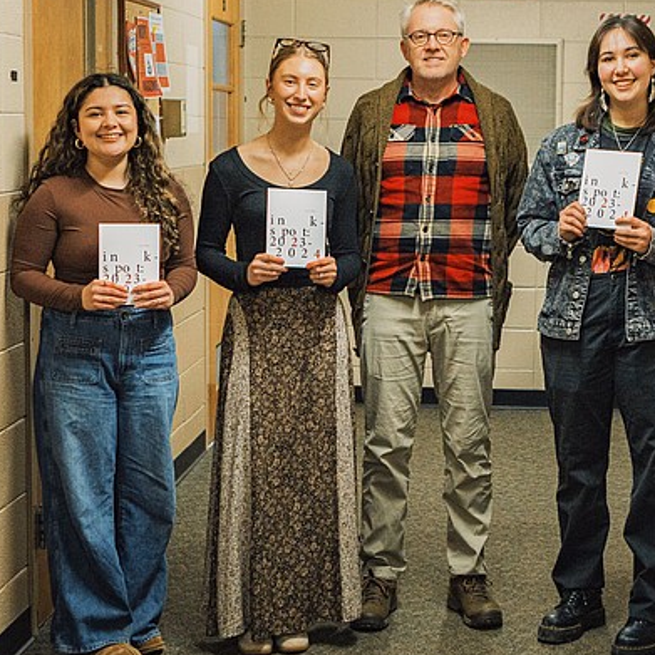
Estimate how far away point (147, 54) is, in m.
4.762
